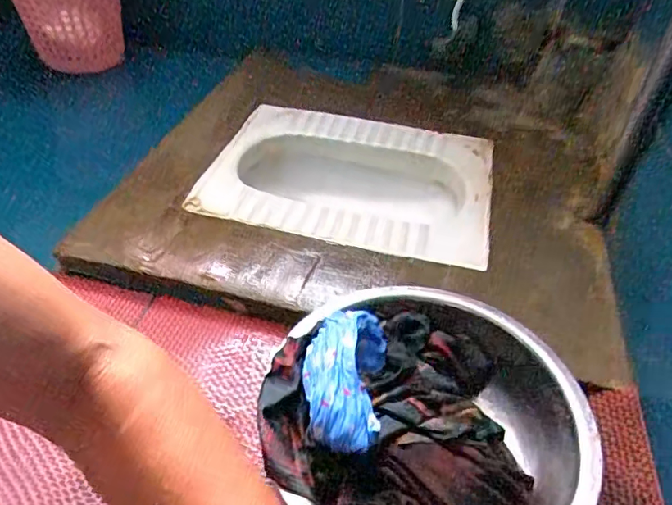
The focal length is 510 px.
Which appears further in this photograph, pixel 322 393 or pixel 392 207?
pixel 392 207

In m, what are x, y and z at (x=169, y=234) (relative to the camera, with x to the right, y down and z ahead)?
(-0.263, -0.028, 0.809)

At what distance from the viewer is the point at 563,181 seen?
80.2 cm

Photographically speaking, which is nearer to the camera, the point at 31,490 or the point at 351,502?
the point at 351,502

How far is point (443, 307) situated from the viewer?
24.90 inches

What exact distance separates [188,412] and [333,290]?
1.509ft

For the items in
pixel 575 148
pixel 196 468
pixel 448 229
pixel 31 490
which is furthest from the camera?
pixel 448 229

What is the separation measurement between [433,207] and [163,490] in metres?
0.83

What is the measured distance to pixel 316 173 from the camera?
1.06 meters

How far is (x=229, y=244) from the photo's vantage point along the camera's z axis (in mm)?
794

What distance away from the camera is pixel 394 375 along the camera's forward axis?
53.8 cm

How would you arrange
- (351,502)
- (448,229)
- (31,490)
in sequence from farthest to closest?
(448,229) → (31,490) → (351,502)

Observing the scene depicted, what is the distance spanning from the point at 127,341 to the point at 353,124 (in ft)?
2.83

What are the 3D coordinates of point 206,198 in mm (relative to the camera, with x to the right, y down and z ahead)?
(-231, -96, 918)

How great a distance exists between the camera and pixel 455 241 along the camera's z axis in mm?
1009

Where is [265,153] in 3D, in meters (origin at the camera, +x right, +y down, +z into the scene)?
(-0.147, -0.205, 1.066)

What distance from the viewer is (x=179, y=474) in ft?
0.82

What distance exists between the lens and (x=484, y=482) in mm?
458

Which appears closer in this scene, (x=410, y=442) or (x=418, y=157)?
(x=410, y=442)

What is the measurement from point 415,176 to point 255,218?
33.1cm

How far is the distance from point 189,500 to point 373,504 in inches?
9.43

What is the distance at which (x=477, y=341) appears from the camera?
2.030 feet

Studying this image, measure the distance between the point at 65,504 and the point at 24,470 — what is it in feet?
0.19
